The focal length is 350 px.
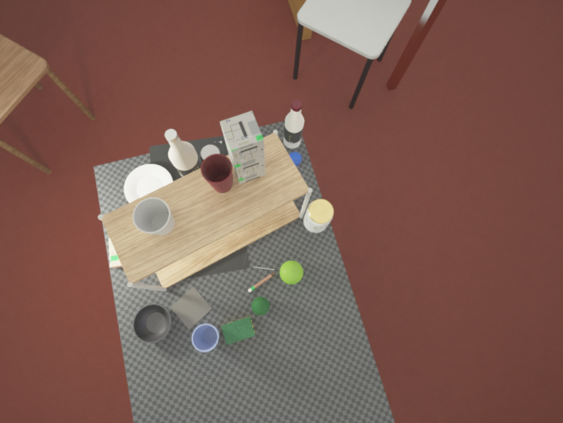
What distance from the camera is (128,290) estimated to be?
1.08 metres

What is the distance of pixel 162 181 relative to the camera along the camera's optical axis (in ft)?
3.82

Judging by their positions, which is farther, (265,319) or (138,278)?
(265,319)

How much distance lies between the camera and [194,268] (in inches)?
42.69

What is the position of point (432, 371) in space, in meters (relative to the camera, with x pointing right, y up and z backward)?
(0.734, -0.775, -1.695)

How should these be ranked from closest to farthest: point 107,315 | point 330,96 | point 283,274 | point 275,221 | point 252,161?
point 252,161
point 283,274
point 275,221
point 107,315
point 330,96

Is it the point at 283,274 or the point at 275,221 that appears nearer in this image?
the point at 283,274

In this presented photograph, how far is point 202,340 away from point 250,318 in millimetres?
154

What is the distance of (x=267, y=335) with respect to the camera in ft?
3.46

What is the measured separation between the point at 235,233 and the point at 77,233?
1.15 metres

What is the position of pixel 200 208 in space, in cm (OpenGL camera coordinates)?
(-20.2, 0.8, -86.5)

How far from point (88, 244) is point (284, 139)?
4.116ft

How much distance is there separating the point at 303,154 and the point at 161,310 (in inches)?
26.88

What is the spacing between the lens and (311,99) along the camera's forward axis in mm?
2060

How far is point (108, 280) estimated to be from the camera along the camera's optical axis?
1760 millimetres

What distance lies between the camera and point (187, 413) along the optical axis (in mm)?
994

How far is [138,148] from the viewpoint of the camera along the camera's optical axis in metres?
1.95
